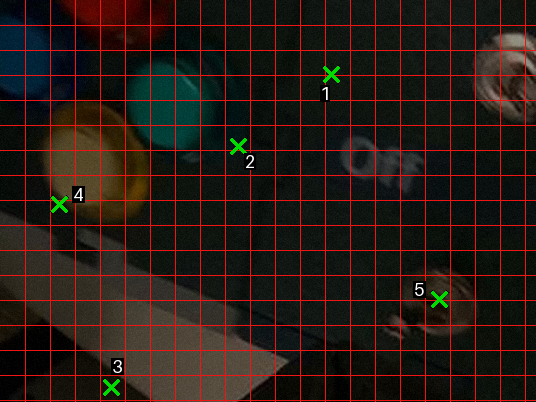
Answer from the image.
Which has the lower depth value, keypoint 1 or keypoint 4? Keypoint 1.
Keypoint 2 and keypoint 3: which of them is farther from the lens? Keypoint 3.
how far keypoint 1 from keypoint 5 58 millimetres.
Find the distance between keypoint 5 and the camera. 166 millimetres.
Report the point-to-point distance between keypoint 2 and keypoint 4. 63 millimetres.
